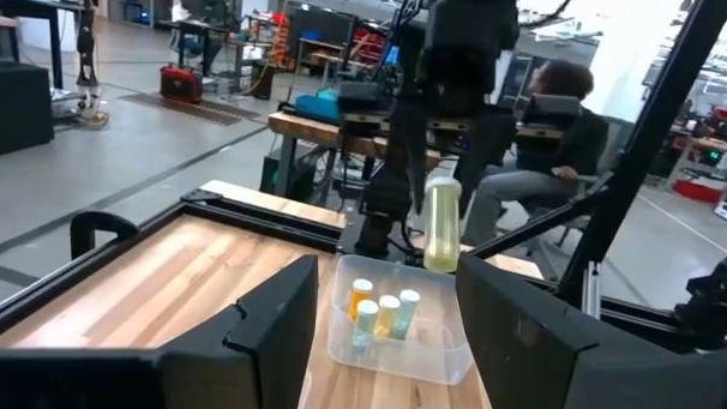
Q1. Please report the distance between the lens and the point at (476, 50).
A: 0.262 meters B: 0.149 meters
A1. A

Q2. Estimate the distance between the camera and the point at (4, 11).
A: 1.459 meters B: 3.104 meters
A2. B

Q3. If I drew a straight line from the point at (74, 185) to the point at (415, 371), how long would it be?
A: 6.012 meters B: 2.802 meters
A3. B

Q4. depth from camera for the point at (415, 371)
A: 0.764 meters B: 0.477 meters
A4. B

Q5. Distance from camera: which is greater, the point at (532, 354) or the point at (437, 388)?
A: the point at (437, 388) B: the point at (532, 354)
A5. A

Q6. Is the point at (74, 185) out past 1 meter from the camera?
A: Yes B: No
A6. A

